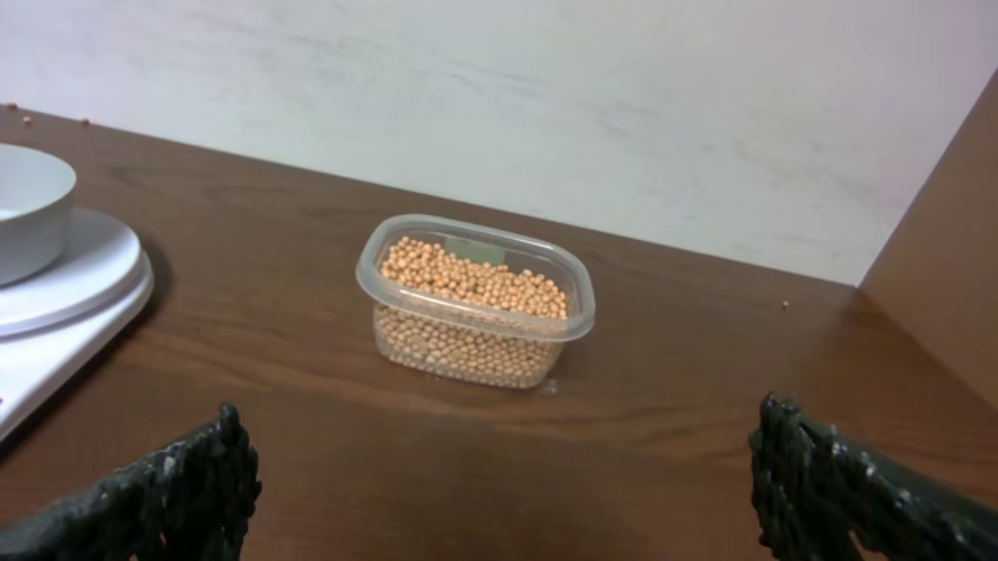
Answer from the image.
offset from gripper axis to the bowl seen at (36,173) (cm):
left 27.9 / up 0.2
the bowl seen at (36,173) depth (cm):
30.4
the white scale seen at (78,301) lateral side:
left
